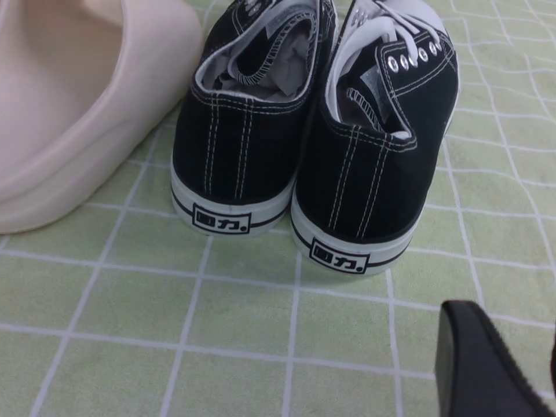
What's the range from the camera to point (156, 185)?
Point (156, 185) sits about 31.3 cm away.

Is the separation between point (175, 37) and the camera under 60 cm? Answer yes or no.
yes

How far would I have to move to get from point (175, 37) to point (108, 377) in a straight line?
It's about 22.7 cm.

